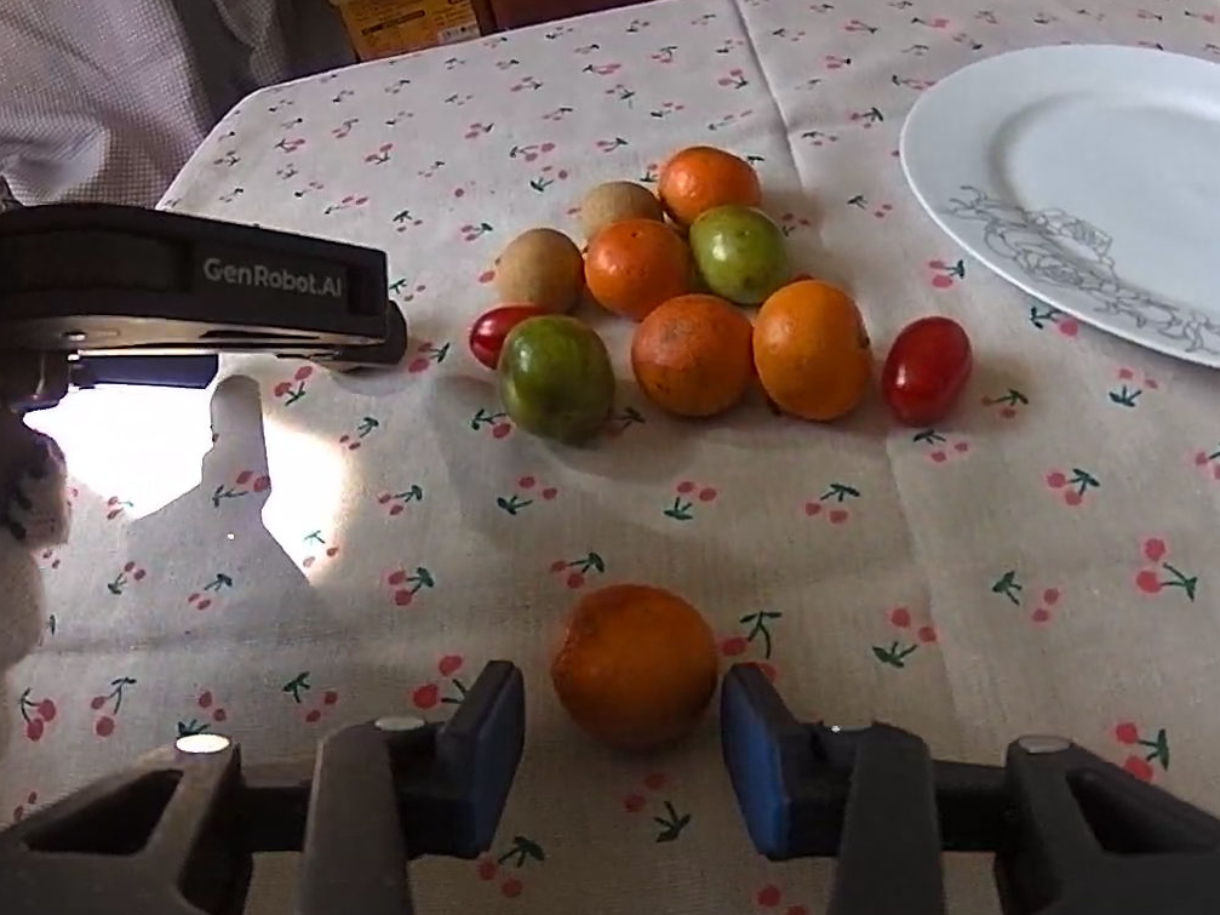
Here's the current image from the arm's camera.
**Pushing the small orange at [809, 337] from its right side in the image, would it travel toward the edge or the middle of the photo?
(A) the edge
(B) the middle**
(B) the middle

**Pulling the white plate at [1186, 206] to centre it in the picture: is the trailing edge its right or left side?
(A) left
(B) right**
(B) right

